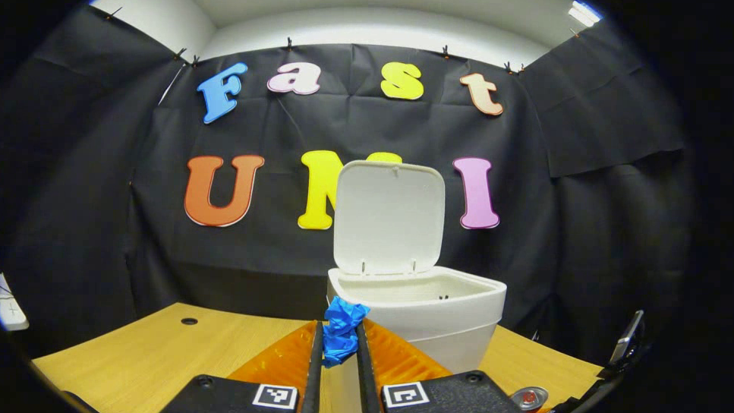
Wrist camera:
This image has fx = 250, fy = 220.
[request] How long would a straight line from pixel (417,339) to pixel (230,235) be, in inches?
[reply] 26.4 inches or so.
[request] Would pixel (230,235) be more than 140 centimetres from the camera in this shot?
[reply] No
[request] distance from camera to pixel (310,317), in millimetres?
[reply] It's about 658 millimetres away.
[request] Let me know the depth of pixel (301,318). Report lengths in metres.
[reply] That's 0.652 metres.
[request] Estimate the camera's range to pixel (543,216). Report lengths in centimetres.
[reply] The camera is 76.3 centimetres from pixel (543,216).
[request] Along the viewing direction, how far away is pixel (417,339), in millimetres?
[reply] About 175 millimetres.
